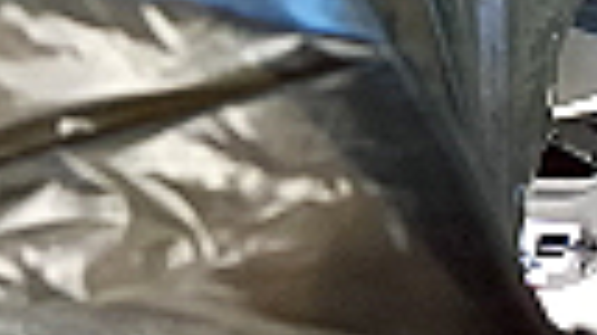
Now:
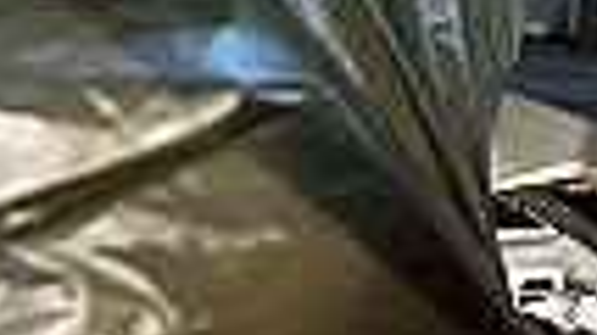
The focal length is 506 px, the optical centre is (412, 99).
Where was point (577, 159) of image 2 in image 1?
out of view
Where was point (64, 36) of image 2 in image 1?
moved
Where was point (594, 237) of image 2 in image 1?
out of view
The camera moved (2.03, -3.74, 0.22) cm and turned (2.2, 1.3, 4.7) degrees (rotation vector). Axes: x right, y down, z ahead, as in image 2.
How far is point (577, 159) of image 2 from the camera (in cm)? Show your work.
Same point in image 1: out of view, so can't triangulate
Depth by eye ≈ 28.4 cm
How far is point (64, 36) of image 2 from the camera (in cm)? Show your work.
Same point in image 1: it moved, so can't triangulate
Depth by eye ≈ 10.5 cm
